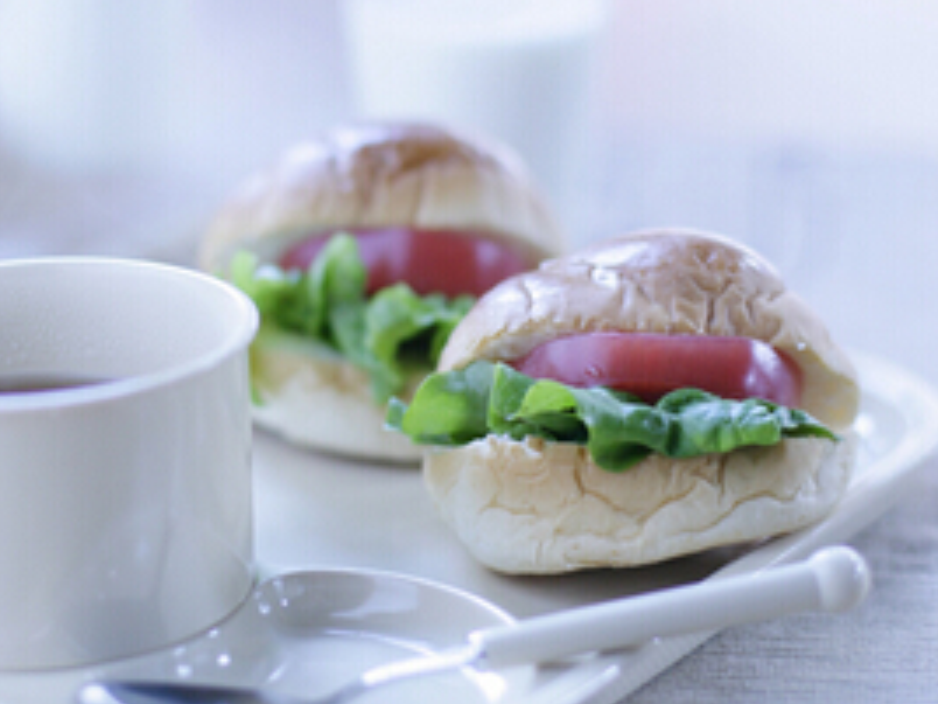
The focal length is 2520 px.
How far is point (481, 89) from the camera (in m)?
0.78
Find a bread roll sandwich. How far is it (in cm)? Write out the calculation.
Position in the image: (635, 408)
Opposite edges: (411, 439), (855, 373)
Span in the image = sqrt((855 - 411)^2 + (439 - 373)^2) = 449 px
True span: about 9.1 cm
Depth = focal length * true span / span in the image = 2520 * 9.1 / 449 = 51.1 cm
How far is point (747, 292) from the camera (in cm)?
51.9
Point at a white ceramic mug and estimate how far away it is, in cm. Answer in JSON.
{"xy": [22, 464], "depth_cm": 45.9}
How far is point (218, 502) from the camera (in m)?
0.49
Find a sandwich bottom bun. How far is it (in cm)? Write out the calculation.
Position in the image: (628, 506)
Opposite edges: (439, 509), (845, 488)
Span in the image = sqrt((845 - 439)^2 + (509 - 488)^2) = 407 px
True span: about 8.2 cm
Depth = focal length * true span / span in the image = 2520 * 8.2 / 407 = 50.8 cm
